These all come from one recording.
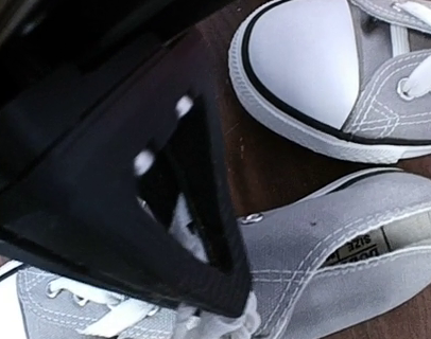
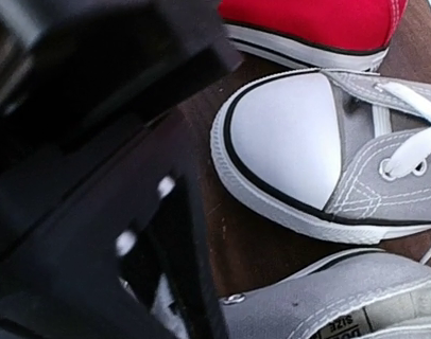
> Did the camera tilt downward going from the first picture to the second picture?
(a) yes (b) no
b
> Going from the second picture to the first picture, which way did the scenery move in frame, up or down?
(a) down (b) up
b
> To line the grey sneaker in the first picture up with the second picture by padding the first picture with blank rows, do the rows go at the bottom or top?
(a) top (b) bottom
a
